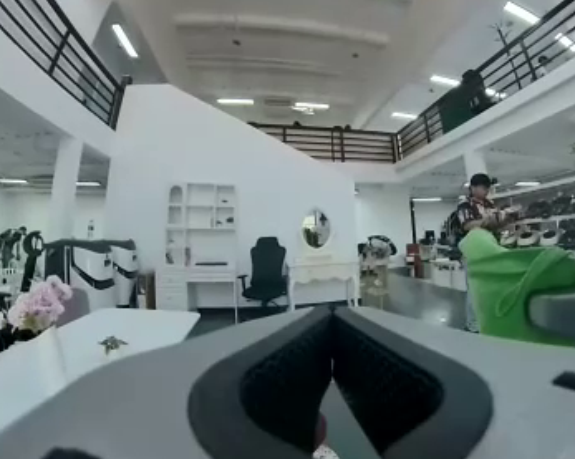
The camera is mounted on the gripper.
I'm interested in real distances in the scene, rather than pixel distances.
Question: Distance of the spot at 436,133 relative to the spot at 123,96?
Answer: It's about 584 centimetres.

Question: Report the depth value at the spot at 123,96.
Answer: Estimated at 351 centimetres.

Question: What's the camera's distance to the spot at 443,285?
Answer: Roughly 450 centimetres from the viewpoint.

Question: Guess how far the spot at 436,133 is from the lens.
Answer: Roughly 418 centimetres from the viewpoint.

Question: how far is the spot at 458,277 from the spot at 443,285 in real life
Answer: That's roughly 41 centimetres.

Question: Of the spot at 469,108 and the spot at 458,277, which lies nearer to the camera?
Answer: The spot at 469,108 is closer to the camera.

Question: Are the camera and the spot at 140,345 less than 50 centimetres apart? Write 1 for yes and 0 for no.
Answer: 0

